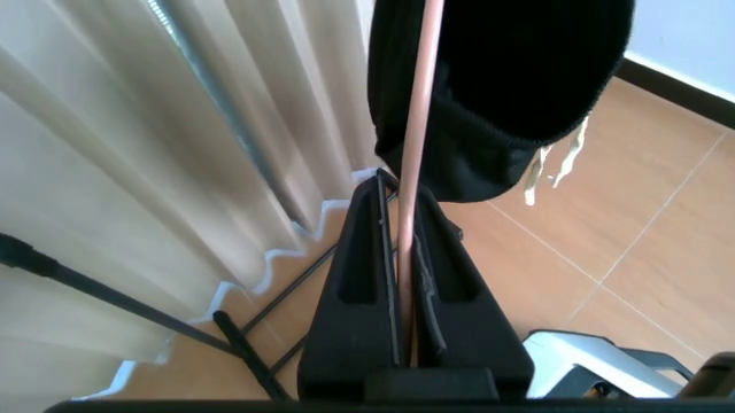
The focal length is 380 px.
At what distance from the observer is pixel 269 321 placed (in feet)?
4.054

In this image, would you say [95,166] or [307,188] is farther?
[307,188]

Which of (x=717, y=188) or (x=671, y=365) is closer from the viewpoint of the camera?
(x=671, y=365)

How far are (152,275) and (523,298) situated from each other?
1074 millimetres

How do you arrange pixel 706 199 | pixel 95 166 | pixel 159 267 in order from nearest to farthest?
pixel 95 166 < pixel 159 267 < pixel 706 199

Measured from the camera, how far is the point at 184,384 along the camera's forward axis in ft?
3.862

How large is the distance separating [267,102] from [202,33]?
0.816ft

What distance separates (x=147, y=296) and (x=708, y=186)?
1.802 meters

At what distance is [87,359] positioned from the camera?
3.439 ft

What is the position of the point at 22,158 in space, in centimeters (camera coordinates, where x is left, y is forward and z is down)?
(58.8, 64.2, -8.4)

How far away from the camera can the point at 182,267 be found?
109.6cm

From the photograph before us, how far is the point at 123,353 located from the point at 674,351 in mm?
1555

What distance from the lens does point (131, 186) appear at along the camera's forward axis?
807 millimetres

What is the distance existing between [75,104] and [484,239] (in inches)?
44.55

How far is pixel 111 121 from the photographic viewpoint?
27.64 inches

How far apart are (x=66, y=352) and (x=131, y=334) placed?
15.1 cm

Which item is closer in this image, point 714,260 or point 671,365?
point 671,365

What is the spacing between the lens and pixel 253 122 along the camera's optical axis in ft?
2.900

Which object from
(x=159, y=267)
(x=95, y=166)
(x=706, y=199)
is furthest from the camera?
(x=706, y=199)

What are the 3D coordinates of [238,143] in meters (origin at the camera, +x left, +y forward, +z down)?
(0.298, 0.888, -0.151)

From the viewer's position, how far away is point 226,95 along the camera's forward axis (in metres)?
0.809

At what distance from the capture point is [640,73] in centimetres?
149.3

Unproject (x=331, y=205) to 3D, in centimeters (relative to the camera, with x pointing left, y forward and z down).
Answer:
(12.4, 141.4, -0.6)
